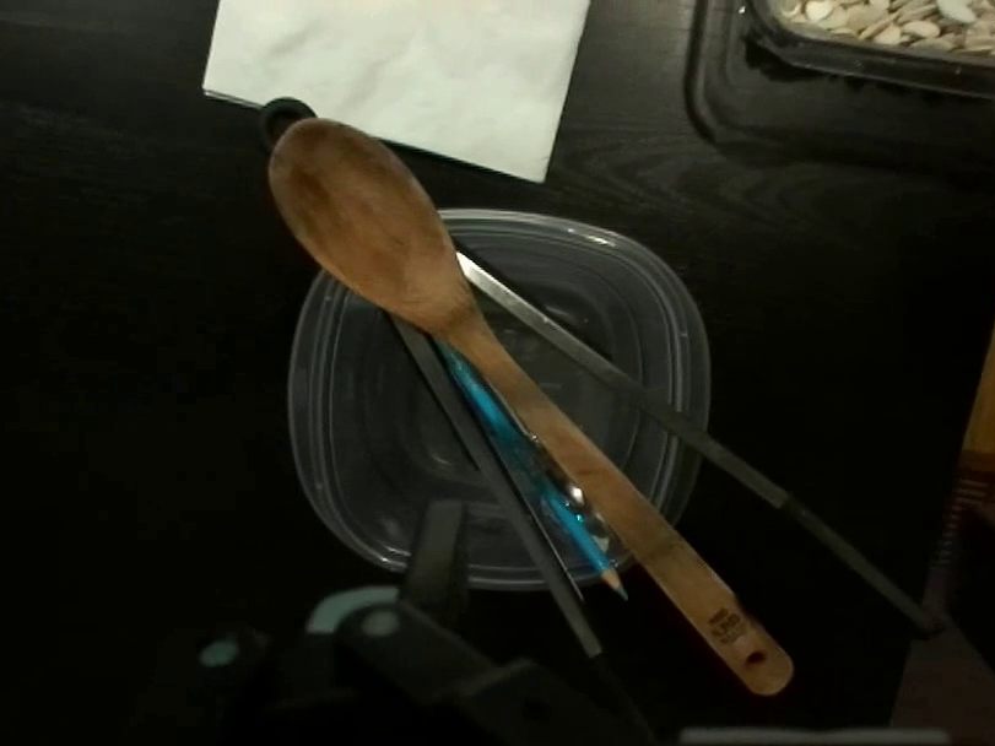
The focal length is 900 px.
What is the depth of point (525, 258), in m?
0.366
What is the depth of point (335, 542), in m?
0.477
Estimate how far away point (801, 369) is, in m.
0.454
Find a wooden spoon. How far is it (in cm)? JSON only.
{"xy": [352, 200], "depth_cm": 32.8}
